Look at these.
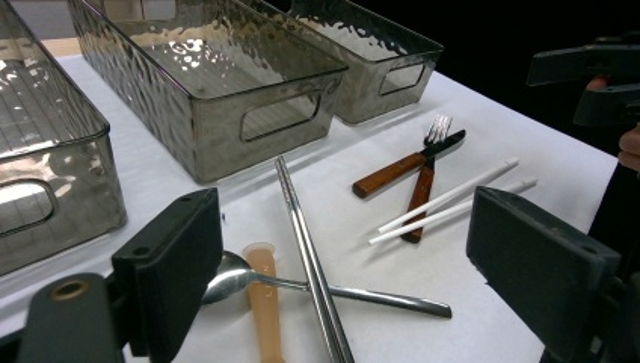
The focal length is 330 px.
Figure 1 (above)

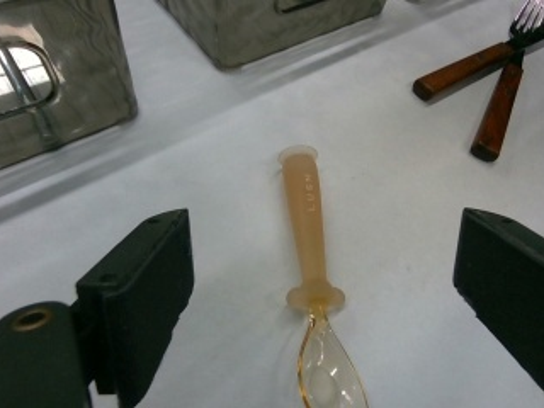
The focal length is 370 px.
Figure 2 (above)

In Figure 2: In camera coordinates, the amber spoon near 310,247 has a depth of 0.168 meters.
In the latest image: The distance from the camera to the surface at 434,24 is 0.288 meters.
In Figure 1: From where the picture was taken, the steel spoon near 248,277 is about 0.189 meters away.
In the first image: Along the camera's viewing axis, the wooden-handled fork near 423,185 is 0.302 meters out.
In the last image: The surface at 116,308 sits 0.064 meters from the camera.
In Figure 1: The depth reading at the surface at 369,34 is 0.481 meters.
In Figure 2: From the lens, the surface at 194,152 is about 0.200 meters away.
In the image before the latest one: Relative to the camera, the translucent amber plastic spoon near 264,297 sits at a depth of 0.188 meters.
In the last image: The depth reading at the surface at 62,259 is 0.164 meters.
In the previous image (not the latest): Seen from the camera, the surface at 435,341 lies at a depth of 0.203 meters.
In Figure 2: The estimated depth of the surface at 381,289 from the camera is 0.174 meters.
